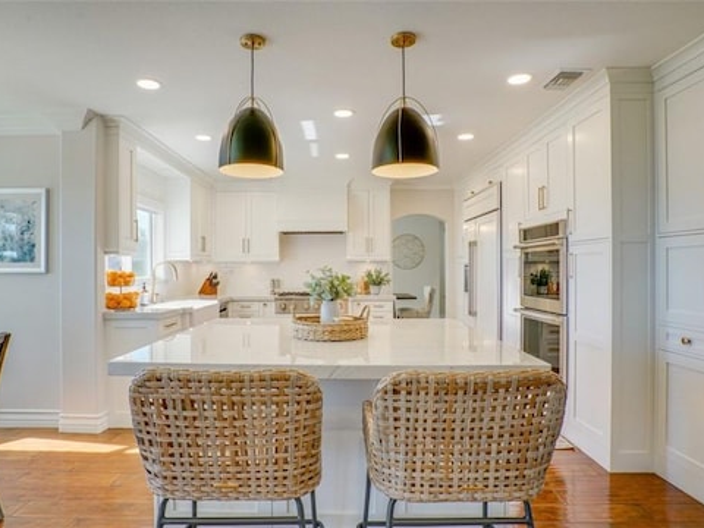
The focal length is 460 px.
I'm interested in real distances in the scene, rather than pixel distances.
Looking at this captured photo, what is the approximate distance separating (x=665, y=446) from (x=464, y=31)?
2561 millimetres

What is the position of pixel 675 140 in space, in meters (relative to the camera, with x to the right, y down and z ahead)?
(1.79, -0.69, 2.61)

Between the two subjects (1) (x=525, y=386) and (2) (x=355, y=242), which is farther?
(2) (x=355, y=242)

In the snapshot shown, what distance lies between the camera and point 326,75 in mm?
2732

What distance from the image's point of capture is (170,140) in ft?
13.2

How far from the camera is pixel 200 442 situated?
4.32 ft

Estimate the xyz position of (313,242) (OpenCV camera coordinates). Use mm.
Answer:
(-546, -293, 6267)

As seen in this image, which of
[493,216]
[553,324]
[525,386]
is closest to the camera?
[525,386]

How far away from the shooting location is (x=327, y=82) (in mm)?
2840

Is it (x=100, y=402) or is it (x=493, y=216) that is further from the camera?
(x=493, y=216)

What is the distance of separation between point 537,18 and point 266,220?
14.2 ft

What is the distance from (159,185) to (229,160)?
11.3 ft

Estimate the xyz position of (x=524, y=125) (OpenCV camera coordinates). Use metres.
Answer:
(1.39, -1.12, 3.75)

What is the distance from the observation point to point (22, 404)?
3478 mm

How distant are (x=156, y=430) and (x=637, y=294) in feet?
8.92

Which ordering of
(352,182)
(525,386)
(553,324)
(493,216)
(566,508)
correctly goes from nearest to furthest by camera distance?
(525,386) < (566,508) < (553,324) < (493,216) < (352,182)

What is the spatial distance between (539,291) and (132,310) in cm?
324

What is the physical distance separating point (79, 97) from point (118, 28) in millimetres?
1131

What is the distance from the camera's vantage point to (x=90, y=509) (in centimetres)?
229

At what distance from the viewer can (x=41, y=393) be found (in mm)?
3485

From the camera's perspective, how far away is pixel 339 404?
1.90 m

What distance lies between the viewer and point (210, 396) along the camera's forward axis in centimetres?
127

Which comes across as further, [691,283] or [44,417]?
[44,417]
